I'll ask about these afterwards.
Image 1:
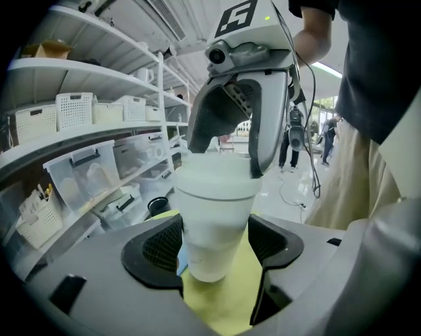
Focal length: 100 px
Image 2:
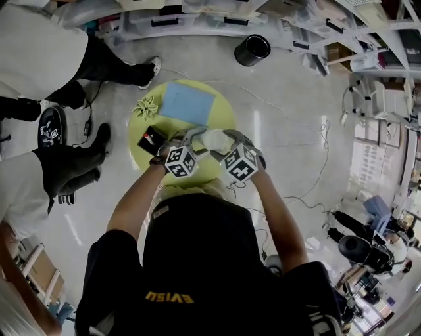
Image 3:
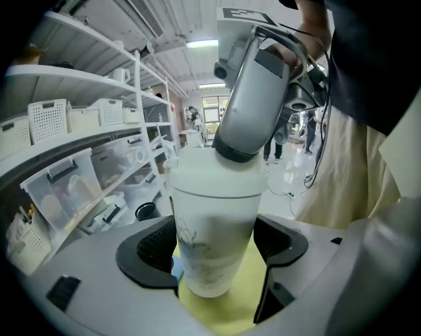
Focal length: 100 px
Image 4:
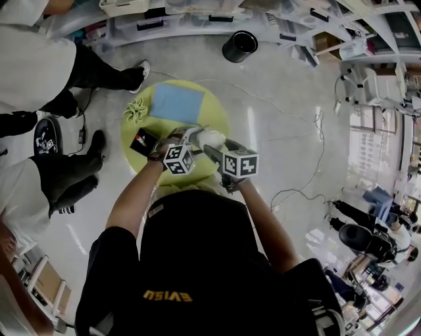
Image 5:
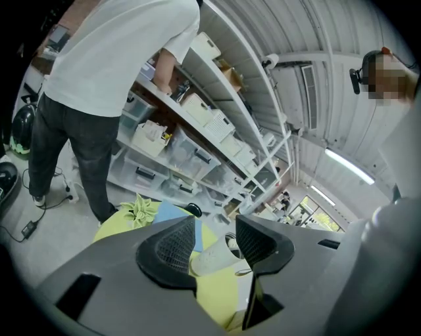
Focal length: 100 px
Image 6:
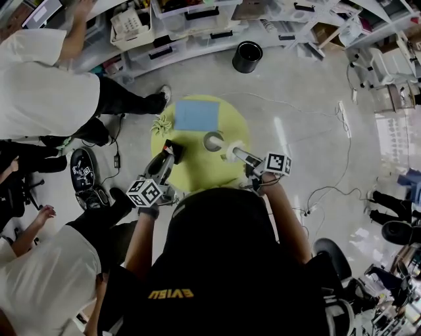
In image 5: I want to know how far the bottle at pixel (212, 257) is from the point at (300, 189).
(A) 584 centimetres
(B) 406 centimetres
(A)

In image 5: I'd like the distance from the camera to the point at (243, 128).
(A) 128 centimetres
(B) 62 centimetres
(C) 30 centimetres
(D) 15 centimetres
(A)

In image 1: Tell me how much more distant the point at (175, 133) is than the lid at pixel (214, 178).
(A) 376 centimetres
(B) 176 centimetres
(B)

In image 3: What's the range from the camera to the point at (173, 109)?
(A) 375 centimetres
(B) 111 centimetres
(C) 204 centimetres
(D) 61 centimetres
(C)

